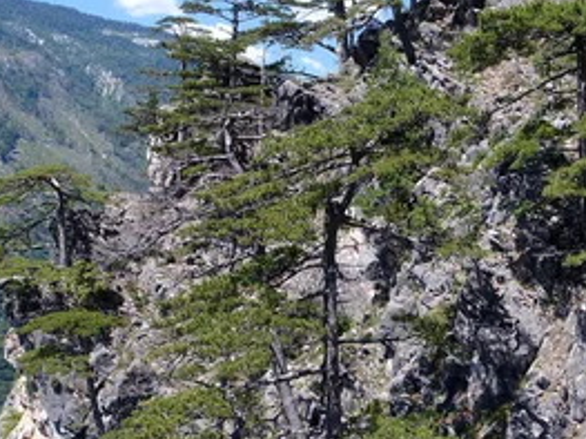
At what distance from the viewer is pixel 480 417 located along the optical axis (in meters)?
19.2

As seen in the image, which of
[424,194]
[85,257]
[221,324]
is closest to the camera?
[221,324]

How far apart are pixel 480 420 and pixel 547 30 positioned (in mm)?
10224

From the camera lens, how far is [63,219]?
29703 mm

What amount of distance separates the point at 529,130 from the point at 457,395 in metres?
7.35

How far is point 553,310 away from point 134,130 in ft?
73.8

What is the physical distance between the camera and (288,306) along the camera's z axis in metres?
17.8

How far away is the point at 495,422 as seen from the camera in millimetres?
18775

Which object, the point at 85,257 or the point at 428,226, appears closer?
the point at 428,226

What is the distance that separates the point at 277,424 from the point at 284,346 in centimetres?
226

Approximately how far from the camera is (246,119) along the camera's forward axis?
114 feet

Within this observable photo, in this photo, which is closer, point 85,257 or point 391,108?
point 391,108

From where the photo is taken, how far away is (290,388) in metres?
21.3

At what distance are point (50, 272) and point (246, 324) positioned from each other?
12476 millimetres

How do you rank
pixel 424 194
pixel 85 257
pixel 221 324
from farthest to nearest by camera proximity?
pixel 85 257 > pixel 424 194 > pixel 221 324

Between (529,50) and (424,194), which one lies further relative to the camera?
(424,194)

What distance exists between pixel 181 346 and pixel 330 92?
19780mm

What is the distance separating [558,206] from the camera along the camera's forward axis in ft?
66.8

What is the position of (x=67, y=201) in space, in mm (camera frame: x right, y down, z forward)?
(-8099, -623, 29898)

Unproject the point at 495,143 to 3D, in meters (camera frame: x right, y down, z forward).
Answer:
(5.65, -2.13, 20.65)

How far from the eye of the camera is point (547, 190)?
18.0 metres

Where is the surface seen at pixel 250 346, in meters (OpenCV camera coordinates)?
(-0.89, 2.84, 17.24)

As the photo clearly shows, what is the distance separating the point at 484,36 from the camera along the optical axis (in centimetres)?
1928
